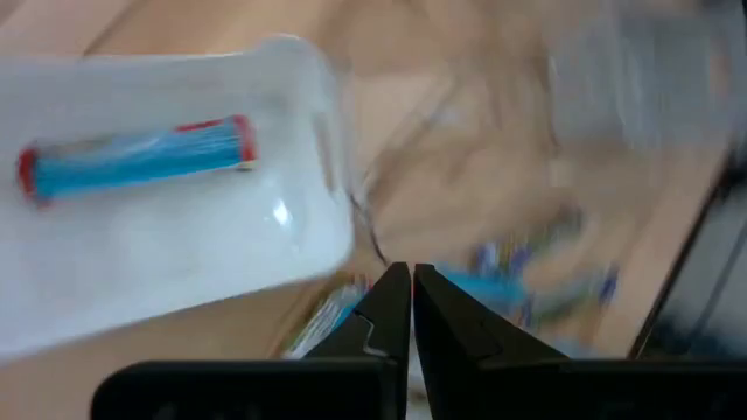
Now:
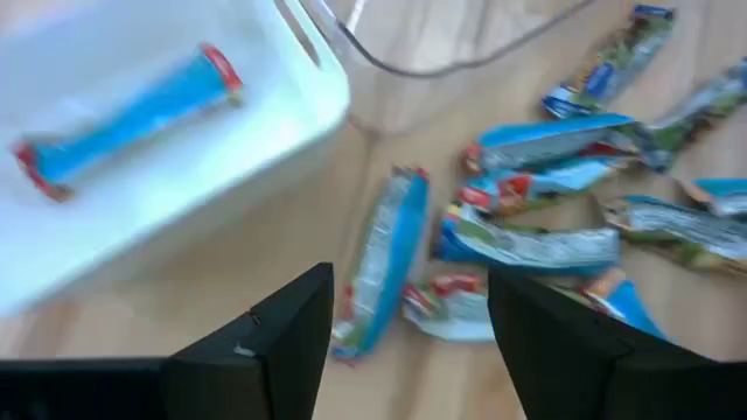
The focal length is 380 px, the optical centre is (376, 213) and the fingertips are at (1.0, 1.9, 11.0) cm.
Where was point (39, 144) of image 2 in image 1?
[45, 158]
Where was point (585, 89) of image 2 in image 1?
[509, 253]
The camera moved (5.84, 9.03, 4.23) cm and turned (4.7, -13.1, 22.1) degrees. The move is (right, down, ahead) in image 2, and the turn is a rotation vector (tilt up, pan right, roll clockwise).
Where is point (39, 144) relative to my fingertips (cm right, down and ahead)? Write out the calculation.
Same point in image 1: (45, 158)
Lens distortion: small
Corrected for the turn = (45, 158) rotated by (-4.7, 13.1, -22.1) degrees = (180, 289)
Parallax in y = 289 − 144 = 145 px
Pixels from centre = 289 − 213 = 76 px
Depth = (focal length × move down − pixels from centre × move ahead) ÷ parallax = (380 × 9.03 − 76 × 4.23) ÷ 145 = (3431.4 − 321.48) ÷ 145 = 3109.92 ÷ 145 = 21.4 cm
Right of the camera ≈ -19.3 cm
Down from the camera ≈ -4.0 cm
Offset = (right, down, depth) − fingertips = (-19.3, -4.0, 21.4) − (1.0, 1.9, 11.0) = (-20.3, -5.9, 10.4) cm
If I closed now, would that point be between the fingertips? no
